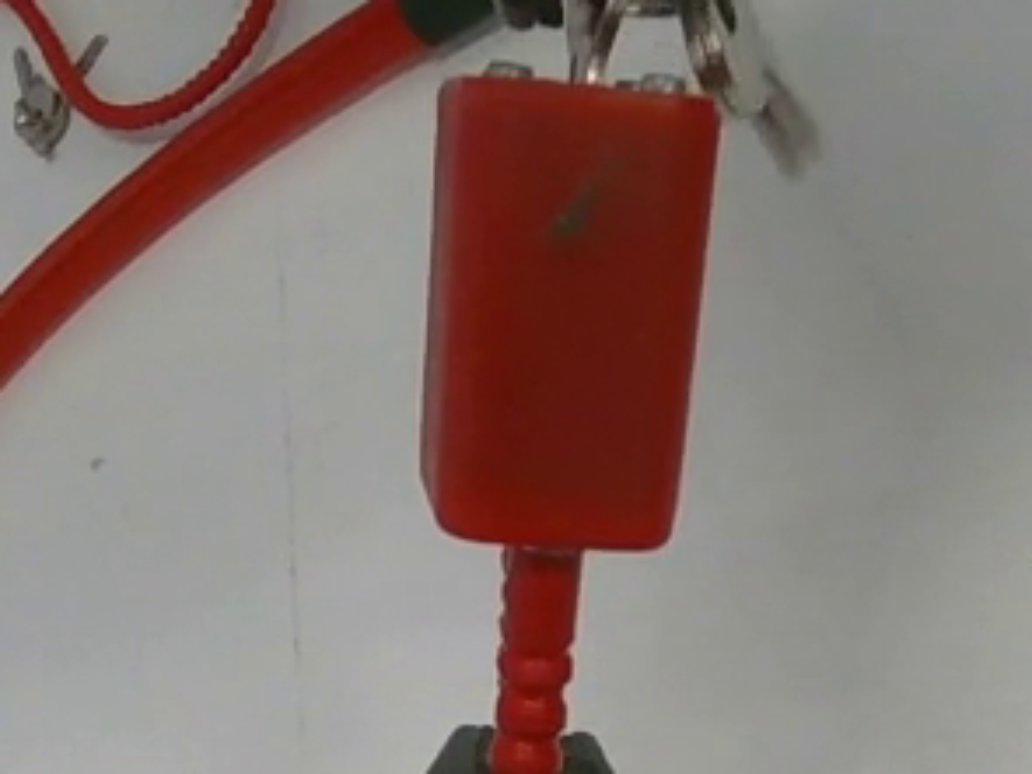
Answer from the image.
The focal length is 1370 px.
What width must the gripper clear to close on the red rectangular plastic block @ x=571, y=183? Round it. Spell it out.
Two centimetres.
